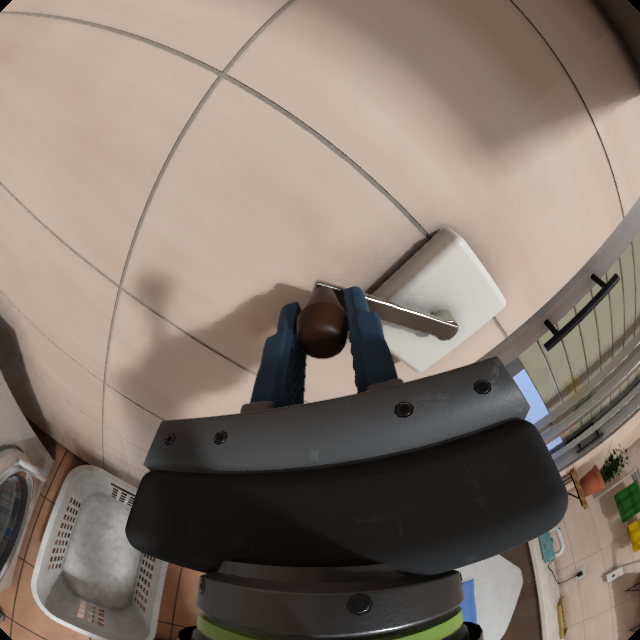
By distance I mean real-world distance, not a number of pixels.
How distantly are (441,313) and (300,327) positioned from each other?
0.355ft

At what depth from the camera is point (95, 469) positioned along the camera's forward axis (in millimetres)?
530

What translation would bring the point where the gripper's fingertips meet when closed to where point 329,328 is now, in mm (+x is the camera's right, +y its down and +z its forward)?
(1, 10, -39)

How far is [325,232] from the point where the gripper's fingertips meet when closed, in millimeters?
61

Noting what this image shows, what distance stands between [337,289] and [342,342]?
0.146 ft

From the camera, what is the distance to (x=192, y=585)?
0.59 metres

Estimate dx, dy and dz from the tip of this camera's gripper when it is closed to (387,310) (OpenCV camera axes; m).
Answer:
(0.039, 0.000, 0.007)

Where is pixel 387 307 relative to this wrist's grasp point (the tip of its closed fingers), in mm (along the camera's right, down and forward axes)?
(39, -2, 6)

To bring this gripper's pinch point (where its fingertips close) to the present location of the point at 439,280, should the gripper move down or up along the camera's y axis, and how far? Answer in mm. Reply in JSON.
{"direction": "up", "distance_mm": 20}

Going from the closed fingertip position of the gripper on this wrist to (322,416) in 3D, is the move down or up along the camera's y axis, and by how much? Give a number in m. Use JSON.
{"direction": "down", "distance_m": 0.031}

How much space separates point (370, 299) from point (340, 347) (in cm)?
4.9

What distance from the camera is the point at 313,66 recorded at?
0.370 feet

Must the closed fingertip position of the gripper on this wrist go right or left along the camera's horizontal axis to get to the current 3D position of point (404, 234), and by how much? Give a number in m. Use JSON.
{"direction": "right", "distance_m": 0.058}

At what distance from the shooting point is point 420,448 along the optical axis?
51 millimetres

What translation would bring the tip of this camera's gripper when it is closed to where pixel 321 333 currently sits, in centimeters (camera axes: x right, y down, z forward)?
(-0.2, 1.2, -3.8)

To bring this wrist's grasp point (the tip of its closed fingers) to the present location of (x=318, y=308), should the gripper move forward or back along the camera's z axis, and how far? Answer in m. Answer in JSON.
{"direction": "back", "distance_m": 0.032}

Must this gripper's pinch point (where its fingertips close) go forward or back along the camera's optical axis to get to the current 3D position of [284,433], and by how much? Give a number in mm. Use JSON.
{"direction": "back", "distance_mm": 91}

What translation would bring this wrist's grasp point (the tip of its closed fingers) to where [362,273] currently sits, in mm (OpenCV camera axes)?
(29, -29, 44)

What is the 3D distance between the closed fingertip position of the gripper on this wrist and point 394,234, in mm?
79

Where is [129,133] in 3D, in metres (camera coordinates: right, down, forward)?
(-0.144, -0.140, 0.130)
